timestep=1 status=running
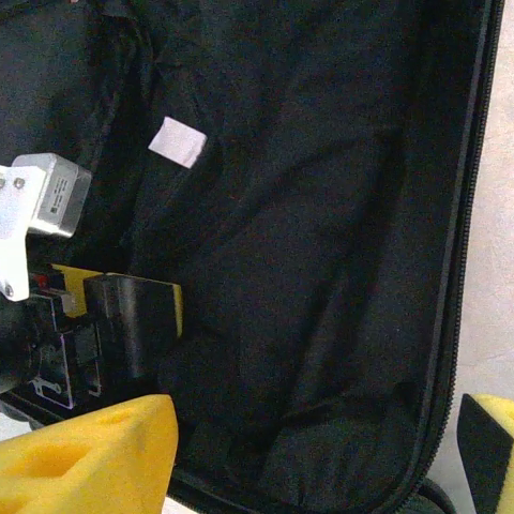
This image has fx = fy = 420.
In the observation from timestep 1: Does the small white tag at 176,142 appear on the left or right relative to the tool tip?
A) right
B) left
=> B)
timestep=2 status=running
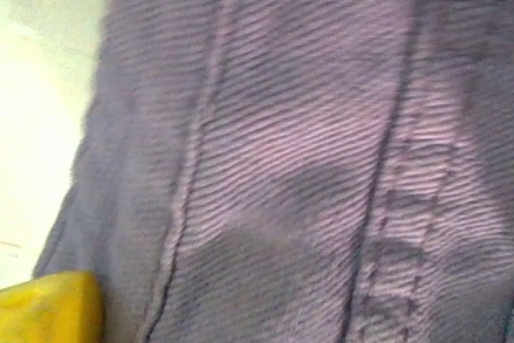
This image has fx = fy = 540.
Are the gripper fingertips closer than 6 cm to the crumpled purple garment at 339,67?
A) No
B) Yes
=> B)
